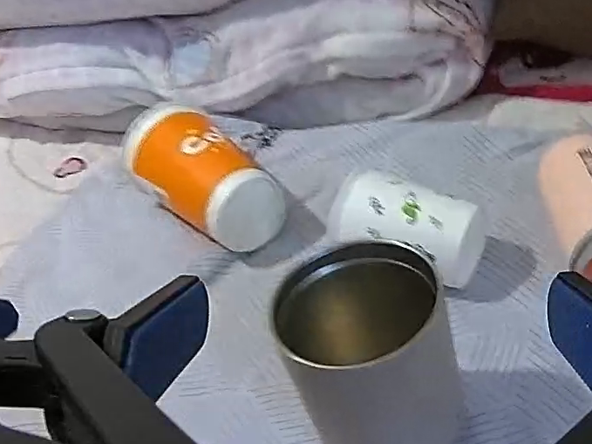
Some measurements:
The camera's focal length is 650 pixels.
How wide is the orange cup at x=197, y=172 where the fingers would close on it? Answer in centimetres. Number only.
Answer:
6.9
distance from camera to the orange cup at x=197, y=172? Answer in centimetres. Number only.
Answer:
44.9
